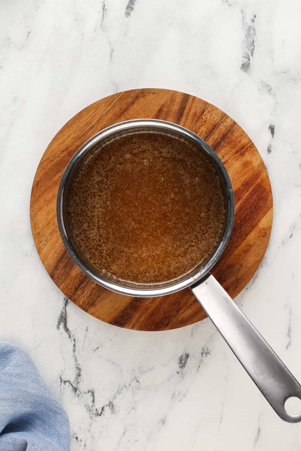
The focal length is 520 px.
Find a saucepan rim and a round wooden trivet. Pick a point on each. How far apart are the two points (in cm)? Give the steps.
Saucepan rim: at (143, 288), depth ≈ 51.4 cm
Round wooden trivet: at (241, 182), depth ≈ 52.8 cm
Offset across the image ≈ 14.5 cm
Depth offset = 52.8 − 51.4 = 1.4 cm
Distance = √(offset across the image² + depth offset²) = √(14.5² + 1.4²) = 14.6 cm
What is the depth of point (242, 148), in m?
0.527
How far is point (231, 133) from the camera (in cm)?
52.6
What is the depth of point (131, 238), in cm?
51.3
